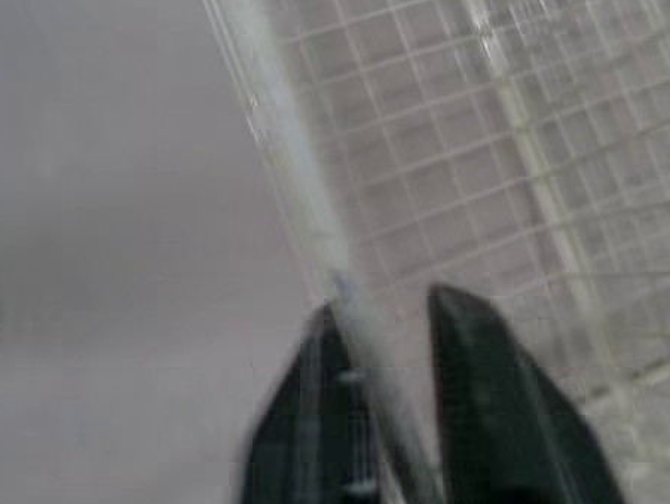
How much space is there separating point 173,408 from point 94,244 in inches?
1.88

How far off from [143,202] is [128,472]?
0.070 metres

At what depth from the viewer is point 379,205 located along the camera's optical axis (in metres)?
0.174

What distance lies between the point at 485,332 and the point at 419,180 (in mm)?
104

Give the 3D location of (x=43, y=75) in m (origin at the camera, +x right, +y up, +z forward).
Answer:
(-0.078, 0.047, 0.155)

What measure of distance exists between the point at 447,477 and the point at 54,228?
0.408 feet

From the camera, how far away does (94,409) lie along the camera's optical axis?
0.497ft

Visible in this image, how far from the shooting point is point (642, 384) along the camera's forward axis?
172mm

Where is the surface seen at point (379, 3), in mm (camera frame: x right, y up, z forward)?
(13, 76, 176)

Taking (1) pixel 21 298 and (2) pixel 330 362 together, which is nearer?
(2) pixel 330 362

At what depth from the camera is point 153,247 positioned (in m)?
0.156

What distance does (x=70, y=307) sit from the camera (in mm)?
153

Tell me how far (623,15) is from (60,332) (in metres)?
0.191

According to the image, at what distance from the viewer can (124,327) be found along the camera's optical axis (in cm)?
15.4

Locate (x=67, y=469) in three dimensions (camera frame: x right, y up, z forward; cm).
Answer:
(-6.9, -5.6, 15.0)

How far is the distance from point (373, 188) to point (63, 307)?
91 millimetres

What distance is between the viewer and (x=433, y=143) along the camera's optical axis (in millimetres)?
177

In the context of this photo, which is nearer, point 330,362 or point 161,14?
point 330,362

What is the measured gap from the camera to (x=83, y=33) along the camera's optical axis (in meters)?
0.156

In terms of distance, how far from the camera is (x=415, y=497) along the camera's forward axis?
0.234 ft
